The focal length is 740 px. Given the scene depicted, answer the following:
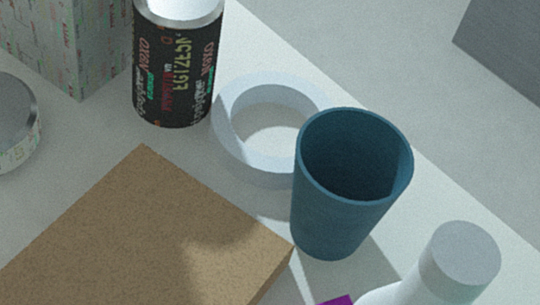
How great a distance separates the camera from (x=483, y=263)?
0.974 ft

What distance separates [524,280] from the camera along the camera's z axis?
56.7cm

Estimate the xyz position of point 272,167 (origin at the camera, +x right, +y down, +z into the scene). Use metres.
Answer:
(0.002, 0.012, 0.567)

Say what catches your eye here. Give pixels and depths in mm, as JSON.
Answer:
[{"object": "box", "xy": [138, 263], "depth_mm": 499}]

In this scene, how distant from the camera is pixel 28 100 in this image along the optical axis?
558 mm

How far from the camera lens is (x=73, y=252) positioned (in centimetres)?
49.8

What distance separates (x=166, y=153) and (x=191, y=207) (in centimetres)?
7.5

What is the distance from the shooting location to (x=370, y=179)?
1.796 feet

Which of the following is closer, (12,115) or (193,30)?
(193,30)

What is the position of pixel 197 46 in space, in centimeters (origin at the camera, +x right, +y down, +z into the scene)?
(-5.2, -7.6, 52.8)

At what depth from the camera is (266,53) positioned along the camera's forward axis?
671mm

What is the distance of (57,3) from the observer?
1.741ft

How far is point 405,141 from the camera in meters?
0.504

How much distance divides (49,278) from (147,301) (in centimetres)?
6.5

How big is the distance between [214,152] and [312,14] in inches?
53.35

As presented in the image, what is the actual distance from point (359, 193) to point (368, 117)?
2.87 inches
